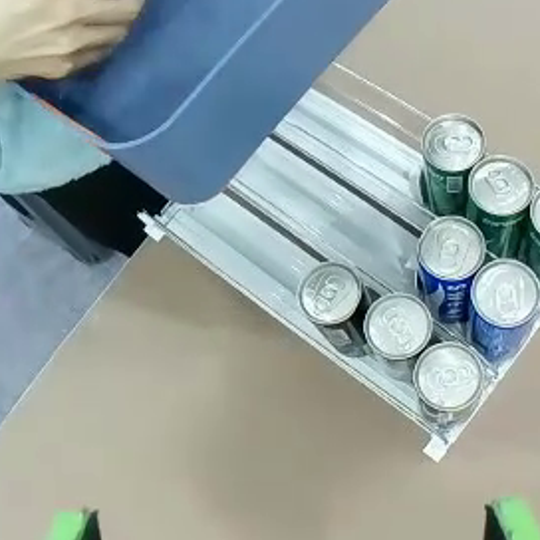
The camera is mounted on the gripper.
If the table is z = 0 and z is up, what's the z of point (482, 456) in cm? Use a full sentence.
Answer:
Relative to the table, the height of point (482, 456) is 0.0 cm.
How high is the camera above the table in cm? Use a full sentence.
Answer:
The camera is 64.9 cm above the table.
